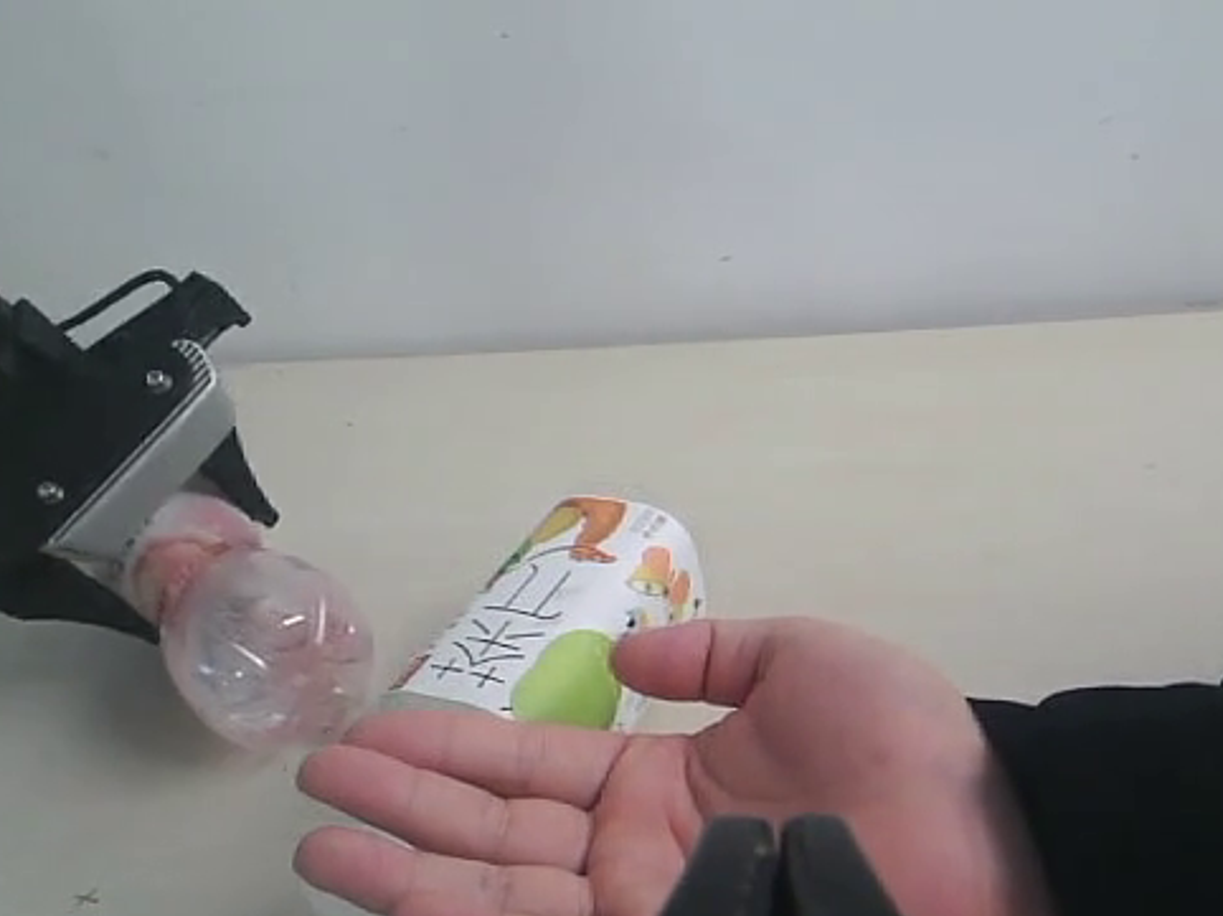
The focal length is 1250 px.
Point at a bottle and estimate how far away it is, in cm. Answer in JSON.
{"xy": [262, 640], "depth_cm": 39.9}
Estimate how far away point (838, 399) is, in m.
0.62
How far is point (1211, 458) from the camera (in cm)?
54.0
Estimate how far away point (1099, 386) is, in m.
0.60
